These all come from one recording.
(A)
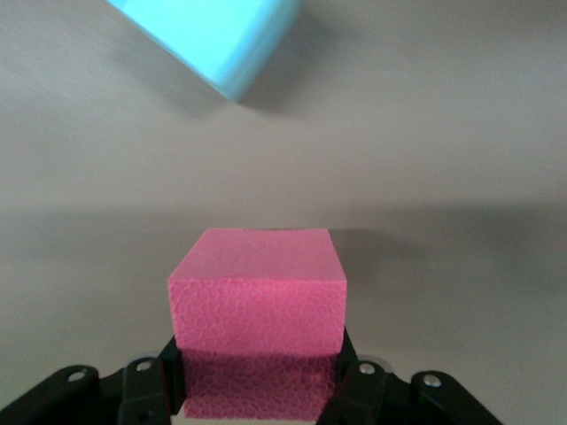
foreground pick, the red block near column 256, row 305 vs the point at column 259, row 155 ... The red block near column 256, row 305.
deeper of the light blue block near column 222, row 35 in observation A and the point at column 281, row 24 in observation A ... The point at column 281, row 24 in observation A.
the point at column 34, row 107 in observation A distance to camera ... 20.0 centimeters.
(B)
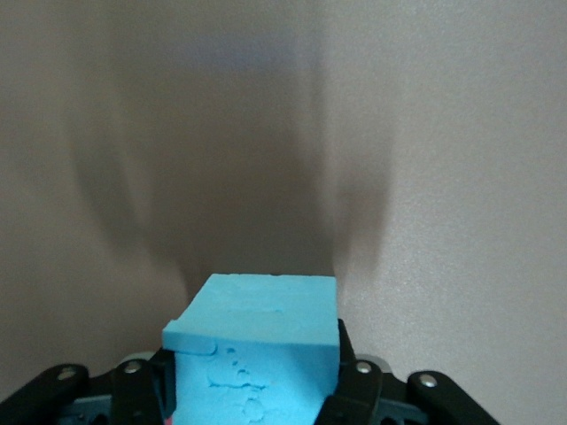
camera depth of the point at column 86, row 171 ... 16.4 centimeters.
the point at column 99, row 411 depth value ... 10.3 centimeters.
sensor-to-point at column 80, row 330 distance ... 19.2 centimeters.
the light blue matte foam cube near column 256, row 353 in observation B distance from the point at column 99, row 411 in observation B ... 5.0 centimeters.
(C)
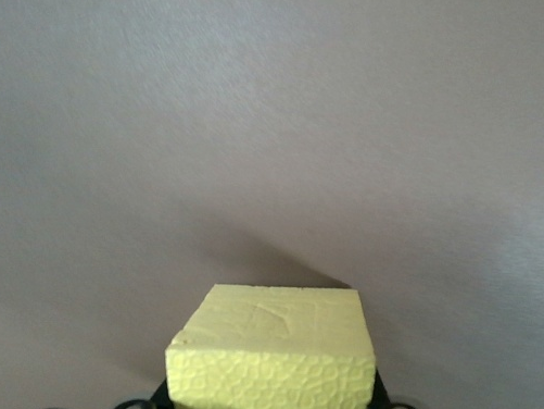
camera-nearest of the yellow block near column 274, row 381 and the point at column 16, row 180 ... The yellow block near column 274, row 381.
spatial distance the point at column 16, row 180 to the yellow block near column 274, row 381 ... 14.2 centimeters.
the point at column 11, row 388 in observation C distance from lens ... 19.7 centimeters.
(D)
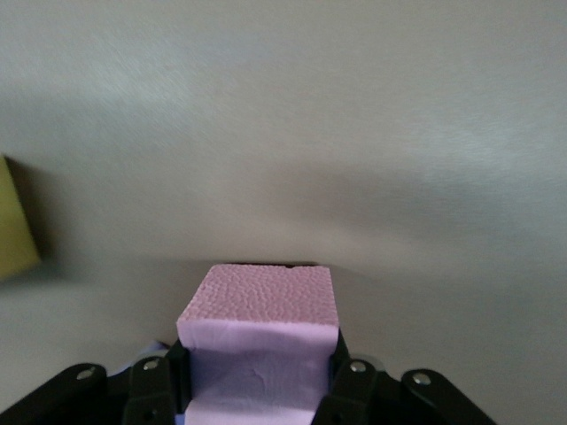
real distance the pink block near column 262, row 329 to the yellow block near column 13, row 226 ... 14.5 centimeters.
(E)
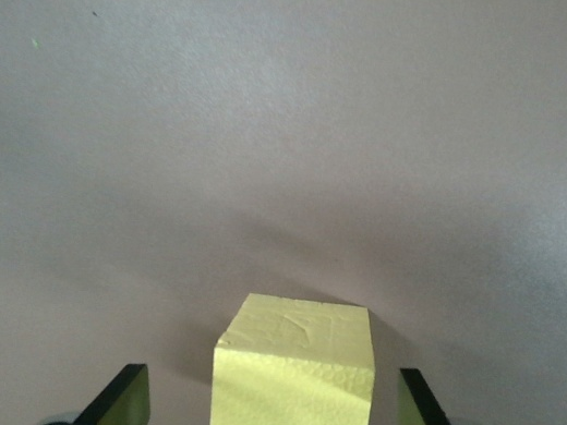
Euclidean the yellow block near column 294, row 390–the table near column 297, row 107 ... 12.4 centimeters.
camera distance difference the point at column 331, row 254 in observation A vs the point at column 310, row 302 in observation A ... 2.4 centimeters.
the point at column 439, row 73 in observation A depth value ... 19.9 centimeters.
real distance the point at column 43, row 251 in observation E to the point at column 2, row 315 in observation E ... 4.6 centimeters.
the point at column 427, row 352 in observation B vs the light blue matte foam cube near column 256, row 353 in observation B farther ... The point at column 427, row 352 in observation B.
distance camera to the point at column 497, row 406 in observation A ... 24.7 centimeters.
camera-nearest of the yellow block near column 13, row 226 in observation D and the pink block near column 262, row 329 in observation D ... The pink block.
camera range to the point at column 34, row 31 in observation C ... 17.8 centimeters.
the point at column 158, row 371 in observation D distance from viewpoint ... 11.2 centimeters.
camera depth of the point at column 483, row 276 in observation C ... 17.1 centimeters.
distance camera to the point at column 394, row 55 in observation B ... 13.4 centimeters.
